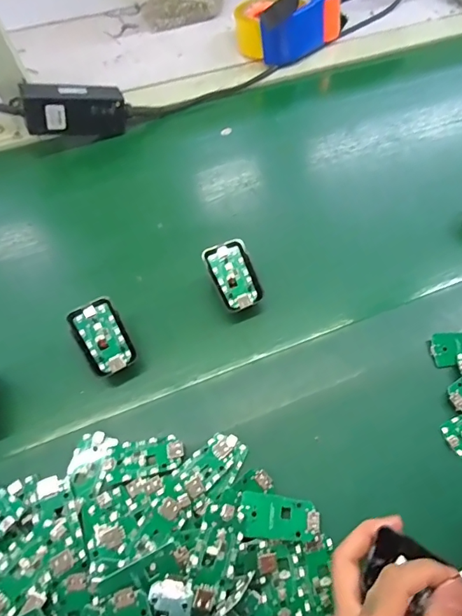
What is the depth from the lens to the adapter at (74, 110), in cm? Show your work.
Edge pixels: (21, 108), (127, 113)
True size across the line of sight ≈ 13.1 cm
Size in the image = √((127 − 21)² + (113 − 108)²) = 106 px
Focal length ≈ 430 px
Depth = focal length × true size ÷ size in the image = 430 × 13.1 ÷ 106 = 53.1 cm
